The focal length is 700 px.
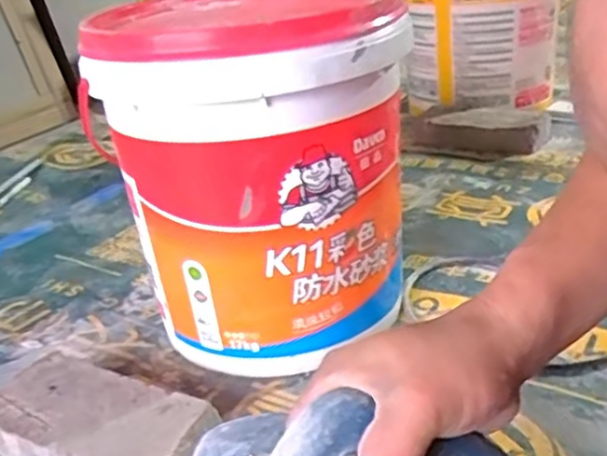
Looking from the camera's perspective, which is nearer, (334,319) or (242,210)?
(242,210)

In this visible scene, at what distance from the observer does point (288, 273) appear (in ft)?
2.12

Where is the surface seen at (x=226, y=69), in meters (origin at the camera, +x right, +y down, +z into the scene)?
(-0.061, -0.125, 0.549)

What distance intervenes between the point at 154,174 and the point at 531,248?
372 millimetres

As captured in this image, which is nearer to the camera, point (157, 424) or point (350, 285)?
point (157, 424)

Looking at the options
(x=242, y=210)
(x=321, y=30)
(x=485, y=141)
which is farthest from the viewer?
(x=485, y=141)

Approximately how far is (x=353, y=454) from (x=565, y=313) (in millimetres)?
129

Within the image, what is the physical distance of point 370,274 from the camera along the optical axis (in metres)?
0.69

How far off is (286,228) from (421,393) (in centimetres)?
33.9

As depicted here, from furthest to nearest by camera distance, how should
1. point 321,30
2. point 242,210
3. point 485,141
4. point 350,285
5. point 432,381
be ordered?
1. point 485,141
2. point 350,285
3. point 242,210
4. point 321,30
5. point 432,381

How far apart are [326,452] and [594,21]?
0.713 ft

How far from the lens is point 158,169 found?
62.2 cm

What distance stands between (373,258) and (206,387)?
8.34 inches

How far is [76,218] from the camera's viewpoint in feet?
3.66

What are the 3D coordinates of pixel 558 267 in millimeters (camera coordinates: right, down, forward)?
(129, 20, 354)

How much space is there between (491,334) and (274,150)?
0.31 m

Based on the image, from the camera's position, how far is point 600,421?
0.60 m

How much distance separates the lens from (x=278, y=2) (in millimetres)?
781

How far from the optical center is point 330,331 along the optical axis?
688 millimetres

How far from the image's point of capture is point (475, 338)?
1.059 ft

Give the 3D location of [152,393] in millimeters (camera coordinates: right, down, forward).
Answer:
(-135, 148, 620)

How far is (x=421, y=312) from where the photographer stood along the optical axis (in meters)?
0.78

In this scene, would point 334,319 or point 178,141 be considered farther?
point 334,319
